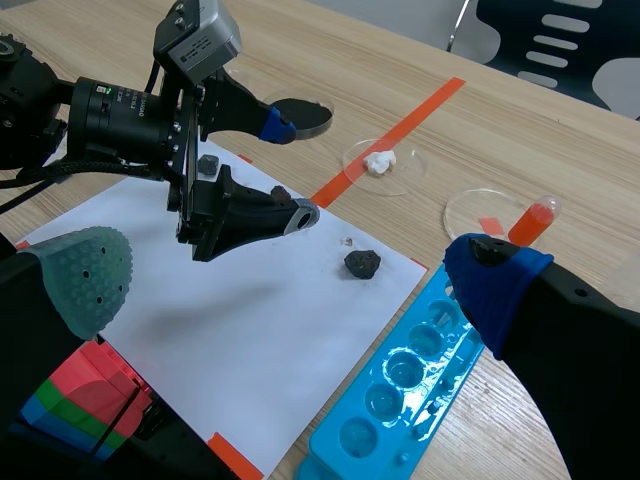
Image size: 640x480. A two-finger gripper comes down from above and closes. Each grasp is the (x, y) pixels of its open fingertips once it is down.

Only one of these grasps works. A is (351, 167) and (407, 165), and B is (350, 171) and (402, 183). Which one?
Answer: A

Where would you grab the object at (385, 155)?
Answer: [[353, 161], [404, 170]]

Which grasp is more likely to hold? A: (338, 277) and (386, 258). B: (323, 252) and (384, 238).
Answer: A

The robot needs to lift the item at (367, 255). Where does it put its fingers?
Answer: [[357, 248], [367, 287]]

